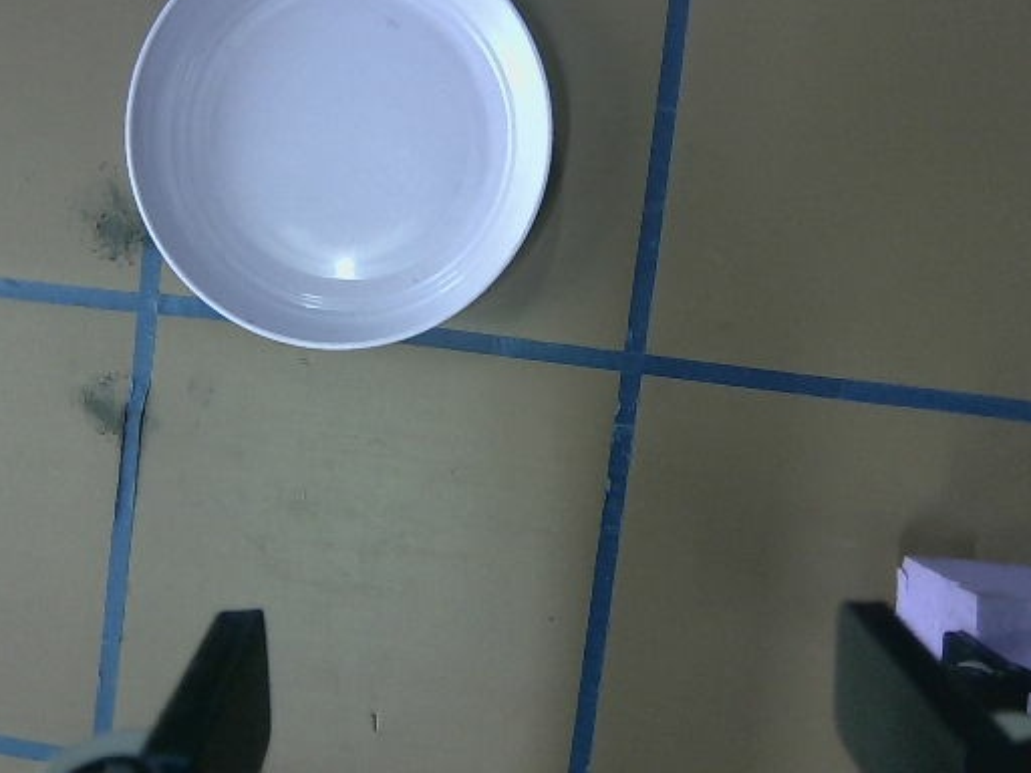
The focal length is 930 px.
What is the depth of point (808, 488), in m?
0.440
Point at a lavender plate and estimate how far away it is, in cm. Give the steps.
Pixel: (341, 127)
Opposite edges: (125, 131), (552, 131)
Size in the image = 552 - 125 = 427 px
Real size ~ 19.8 cm
Depth = focal length * real size / size in the image = 930 * 19.8 / 427 = 43.1 cm
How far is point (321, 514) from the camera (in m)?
0.459
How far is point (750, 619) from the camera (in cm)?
44.4
